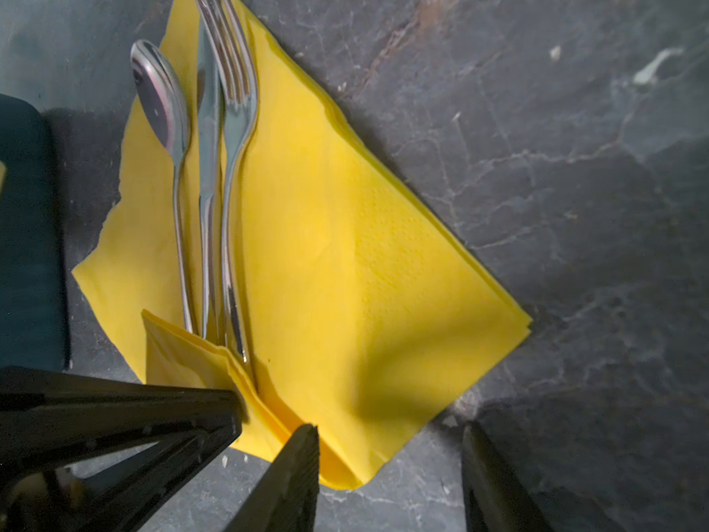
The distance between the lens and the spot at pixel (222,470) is 18.2 cm.
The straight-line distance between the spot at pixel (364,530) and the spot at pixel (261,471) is 5.8 cm.
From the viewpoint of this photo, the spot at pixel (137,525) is 13.2 cm away.
